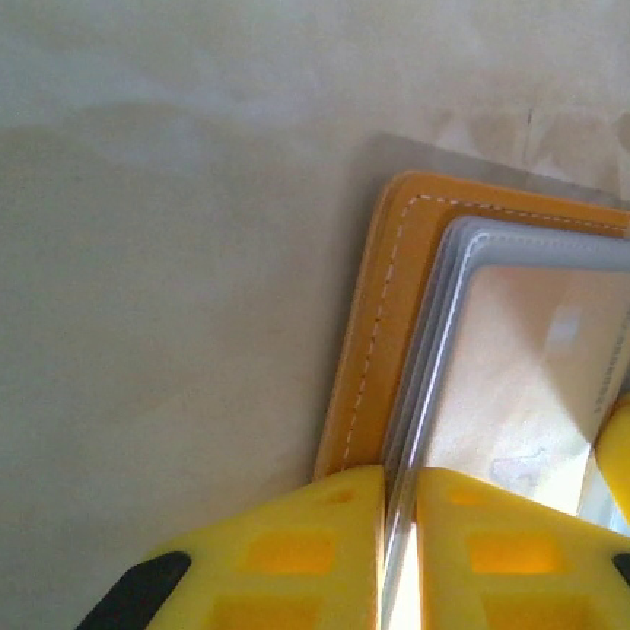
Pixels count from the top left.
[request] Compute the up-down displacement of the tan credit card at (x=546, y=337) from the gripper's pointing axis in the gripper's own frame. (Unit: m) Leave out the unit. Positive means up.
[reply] +0.019
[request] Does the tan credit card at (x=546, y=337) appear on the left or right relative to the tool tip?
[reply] right
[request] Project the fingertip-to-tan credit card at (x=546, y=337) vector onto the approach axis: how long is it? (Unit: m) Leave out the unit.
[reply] 0.018
